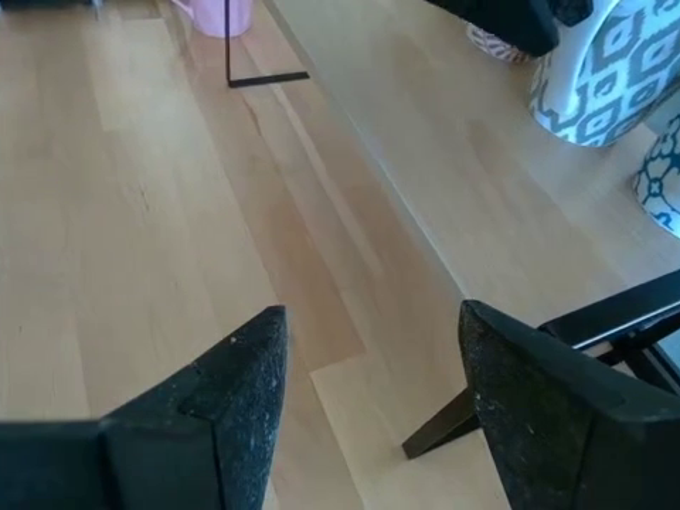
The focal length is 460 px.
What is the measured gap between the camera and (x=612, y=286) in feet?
0.72

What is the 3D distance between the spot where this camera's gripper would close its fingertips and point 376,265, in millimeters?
278

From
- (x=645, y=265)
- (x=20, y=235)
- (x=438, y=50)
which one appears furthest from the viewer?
(x=20, y=235)

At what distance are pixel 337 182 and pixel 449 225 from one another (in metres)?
0.23

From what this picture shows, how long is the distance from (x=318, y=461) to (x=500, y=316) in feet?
0.76

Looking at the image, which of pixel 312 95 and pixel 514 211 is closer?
pixel 514 211

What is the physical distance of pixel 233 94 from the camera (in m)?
0.49

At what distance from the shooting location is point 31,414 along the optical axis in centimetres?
27.5

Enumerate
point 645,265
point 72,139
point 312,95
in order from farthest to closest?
1. point 312,95
2. point 72,139
3. point 645,265

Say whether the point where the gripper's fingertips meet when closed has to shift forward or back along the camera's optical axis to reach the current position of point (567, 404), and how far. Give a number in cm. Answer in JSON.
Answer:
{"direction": "back", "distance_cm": 4.5}

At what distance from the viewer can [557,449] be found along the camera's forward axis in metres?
0.07

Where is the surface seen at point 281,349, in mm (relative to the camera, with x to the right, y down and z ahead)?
(-13, 20, 98)

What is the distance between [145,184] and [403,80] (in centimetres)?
23.8

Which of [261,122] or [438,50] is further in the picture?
[261,122]

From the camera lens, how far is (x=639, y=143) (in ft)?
0.96

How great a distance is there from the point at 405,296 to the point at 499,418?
288 millimetres

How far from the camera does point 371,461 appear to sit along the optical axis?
0.970 ft

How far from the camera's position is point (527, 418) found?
76 mm

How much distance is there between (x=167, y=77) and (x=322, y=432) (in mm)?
396

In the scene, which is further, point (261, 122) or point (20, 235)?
point (261, 122)

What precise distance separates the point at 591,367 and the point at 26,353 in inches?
13.20

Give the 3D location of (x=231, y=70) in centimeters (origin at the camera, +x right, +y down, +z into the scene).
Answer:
(-12.1, -20.6, 50.9)

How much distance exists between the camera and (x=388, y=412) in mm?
316

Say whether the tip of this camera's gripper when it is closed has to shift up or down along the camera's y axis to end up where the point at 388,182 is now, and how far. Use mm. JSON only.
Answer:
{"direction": "up", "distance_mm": 56}

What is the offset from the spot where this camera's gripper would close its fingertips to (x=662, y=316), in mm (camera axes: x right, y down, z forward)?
(113, 4, 64)

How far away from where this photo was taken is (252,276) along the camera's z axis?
1.179 feet

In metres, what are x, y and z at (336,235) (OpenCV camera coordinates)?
(-0.003, -0.016, 0.397)
